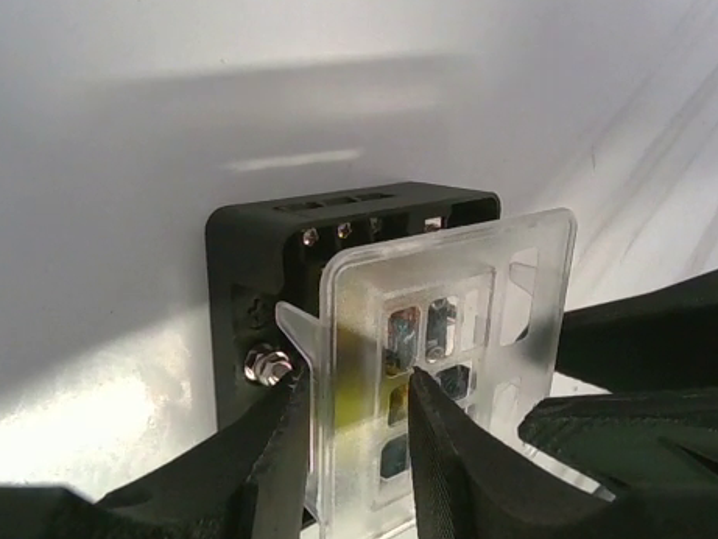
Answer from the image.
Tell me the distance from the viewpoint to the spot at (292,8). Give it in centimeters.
Depth: 16.6 centimeters.
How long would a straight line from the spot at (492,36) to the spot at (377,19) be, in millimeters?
About 59 millimeters apart.
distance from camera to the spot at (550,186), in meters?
Depth: 0.280 meters.
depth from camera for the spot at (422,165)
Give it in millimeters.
216 millimeters from the camera.
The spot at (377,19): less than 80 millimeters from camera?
no
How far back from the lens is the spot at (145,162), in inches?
5.8 inches from the camera.
